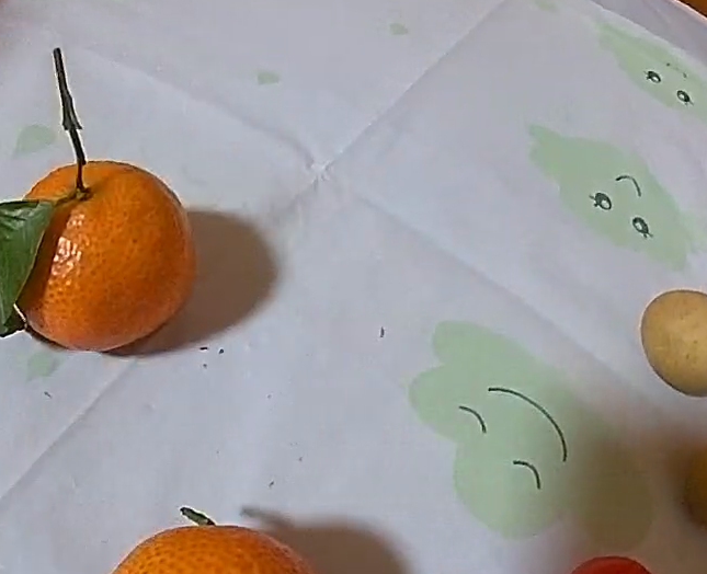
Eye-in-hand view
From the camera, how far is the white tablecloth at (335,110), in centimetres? 20.2 cm
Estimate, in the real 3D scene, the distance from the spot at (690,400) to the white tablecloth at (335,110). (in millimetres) 131 mm
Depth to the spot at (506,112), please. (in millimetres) 218 mm
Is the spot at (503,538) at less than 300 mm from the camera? yep
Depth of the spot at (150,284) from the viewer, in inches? 5.1 in
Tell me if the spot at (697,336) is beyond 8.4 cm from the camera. yep
